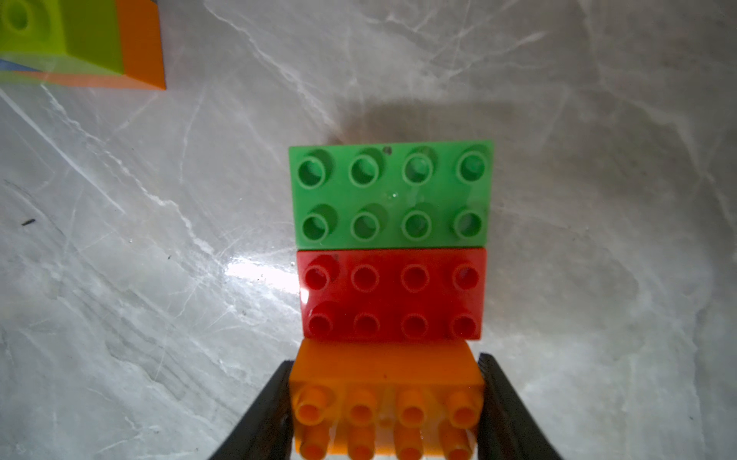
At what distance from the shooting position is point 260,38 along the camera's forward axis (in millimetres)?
111

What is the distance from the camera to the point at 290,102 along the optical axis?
0.12 metres

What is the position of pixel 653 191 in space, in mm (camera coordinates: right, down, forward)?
(127, -15, 114)

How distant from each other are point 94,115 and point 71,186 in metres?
0.04

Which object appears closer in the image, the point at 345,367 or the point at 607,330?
the point at 345,367

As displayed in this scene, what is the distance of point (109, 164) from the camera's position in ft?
0.41

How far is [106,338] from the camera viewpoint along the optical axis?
0.15 meters

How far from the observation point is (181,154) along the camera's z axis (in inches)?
4.83

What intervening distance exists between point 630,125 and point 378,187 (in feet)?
0.38

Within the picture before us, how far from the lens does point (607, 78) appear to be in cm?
10.6

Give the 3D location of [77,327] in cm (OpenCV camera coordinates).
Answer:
(-16.4, 5.2, 14.6)

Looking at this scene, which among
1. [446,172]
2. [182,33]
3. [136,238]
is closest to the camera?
[446,172]

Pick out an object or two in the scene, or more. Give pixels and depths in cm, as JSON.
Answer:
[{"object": "orange lego brick", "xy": [382, 370], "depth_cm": 8.4}, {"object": "red brick", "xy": [392, 294], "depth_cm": 8.7}, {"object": "green brick", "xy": [390, 194], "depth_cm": 8.2}]

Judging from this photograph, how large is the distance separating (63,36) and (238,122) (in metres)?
0.05

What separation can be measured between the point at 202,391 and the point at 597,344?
0.707 feet

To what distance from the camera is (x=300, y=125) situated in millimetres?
117

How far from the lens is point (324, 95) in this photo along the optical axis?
114 millimetres

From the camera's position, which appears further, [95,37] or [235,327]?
[235,327]
